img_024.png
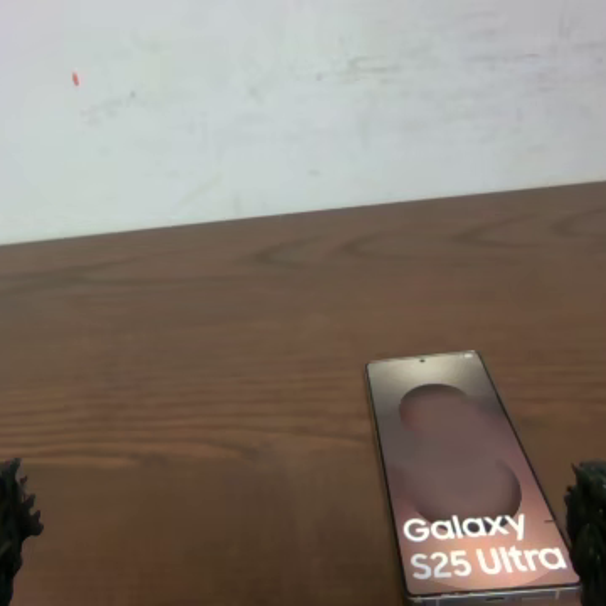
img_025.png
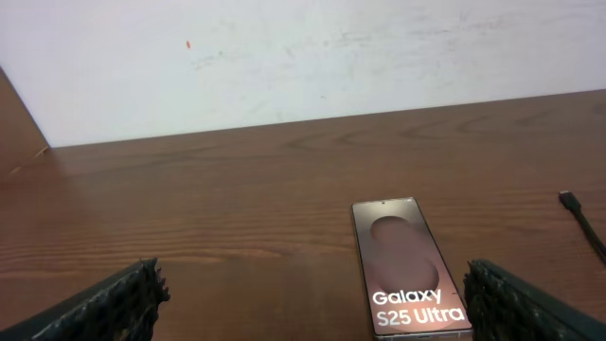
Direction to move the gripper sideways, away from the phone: left.
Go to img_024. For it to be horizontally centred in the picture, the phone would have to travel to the left.
